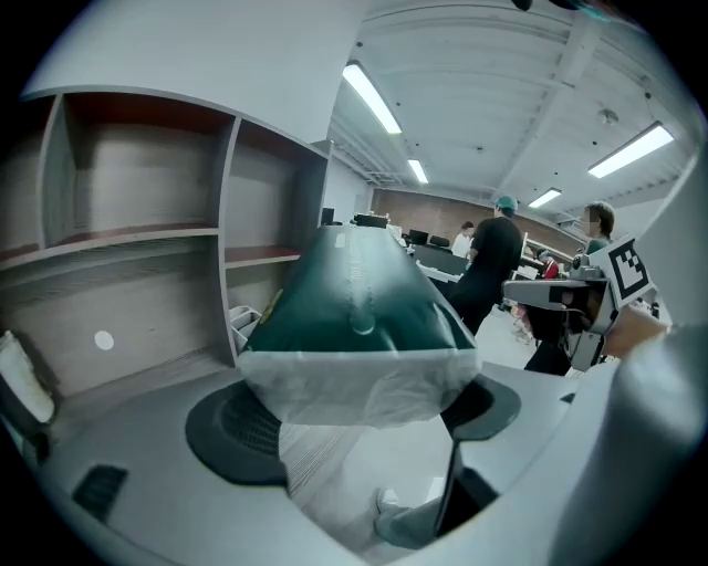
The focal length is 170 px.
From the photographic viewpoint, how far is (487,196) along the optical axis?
138.24 inches

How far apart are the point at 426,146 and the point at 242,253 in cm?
361.3

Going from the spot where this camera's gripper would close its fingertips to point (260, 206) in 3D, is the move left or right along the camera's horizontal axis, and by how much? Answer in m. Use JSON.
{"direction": "left", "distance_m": 0.270}

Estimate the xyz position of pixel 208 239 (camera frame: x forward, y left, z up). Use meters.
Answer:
(0.302, 0.330, 0.092)

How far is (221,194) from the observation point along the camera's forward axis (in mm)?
226

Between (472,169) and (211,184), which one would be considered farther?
(472,169)

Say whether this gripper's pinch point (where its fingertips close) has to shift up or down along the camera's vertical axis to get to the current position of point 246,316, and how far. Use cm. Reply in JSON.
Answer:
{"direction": "down", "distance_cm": 5.3}

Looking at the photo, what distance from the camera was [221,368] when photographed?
33.8 centimetres

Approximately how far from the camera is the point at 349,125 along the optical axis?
222.4 centimetres

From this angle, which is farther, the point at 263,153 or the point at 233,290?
the point at 233,290

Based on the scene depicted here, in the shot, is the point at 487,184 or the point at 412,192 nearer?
the point at 487,184

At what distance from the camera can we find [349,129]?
2271mm

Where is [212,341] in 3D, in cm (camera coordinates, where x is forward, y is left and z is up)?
(38.8, 41.5, -18.0)

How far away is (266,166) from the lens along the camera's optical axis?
373 millimetres

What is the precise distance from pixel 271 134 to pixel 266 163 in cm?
13.0

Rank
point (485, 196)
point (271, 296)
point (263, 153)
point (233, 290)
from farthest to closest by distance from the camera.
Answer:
1. point (485, 196)
2. point (271, 296)
3. point (233, 290)
4. point (263, 153)

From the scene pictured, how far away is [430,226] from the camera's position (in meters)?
4.367

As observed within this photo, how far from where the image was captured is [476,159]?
7.598 feet

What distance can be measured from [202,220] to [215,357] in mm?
360

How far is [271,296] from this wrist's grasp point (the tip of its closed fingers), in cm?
52.2

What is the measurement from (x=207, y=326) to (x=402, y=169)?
4933 millimetres

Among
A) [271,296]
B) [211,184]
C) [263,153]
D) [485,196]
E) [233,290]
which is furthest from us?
[485,196]

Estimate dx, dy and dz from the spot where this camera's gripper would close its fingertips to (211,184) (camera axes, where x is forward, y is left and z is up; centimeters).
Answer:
(14.5, 30.3, 25.2)

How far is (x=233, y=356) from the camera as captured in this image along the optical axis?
0.336m

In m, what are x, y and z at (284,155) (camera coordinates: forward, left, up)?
(0.378, 0.191, 0.344)

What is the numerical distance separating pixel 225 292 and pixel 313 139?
21.36 inches

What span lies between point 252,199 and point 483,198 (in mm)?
5320
